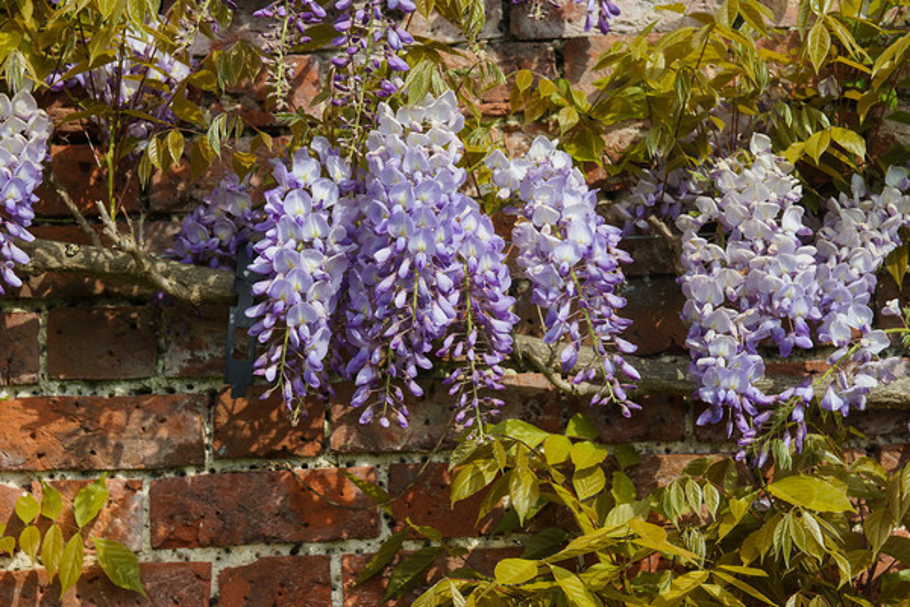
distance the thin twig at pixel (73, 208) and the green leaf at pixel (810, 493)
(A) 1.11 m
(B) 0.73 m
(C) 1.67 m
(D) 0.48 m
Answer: (B) 0.73 m
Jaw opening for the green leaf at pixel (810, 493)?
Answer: 0.03 m
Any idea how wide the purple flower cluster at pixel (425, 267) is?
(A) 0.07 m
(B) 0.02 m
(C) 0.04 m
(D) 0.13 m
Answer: (D) 0.13 m
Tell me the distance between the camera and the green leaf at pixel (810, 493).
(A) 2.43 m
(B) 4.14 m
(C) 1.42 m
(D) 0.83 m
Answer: (C) 1.42 m
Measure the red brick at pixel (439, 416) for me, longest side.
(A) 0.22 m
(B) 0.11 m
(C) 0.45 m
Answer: (A) 0.22 m
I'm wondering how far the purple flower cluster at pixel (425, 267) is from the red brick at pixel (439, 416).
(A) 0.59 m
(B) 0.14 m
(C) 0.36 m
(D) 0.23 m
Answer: (D) 0.23 m
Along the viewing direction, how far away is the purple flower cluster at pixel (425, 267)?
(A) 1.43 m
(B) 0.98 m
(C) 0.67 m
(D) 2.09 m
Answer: (A) 1.43 m
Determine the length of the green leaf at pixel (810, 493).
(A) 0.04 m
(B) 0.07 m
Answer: (B) 0.07 m
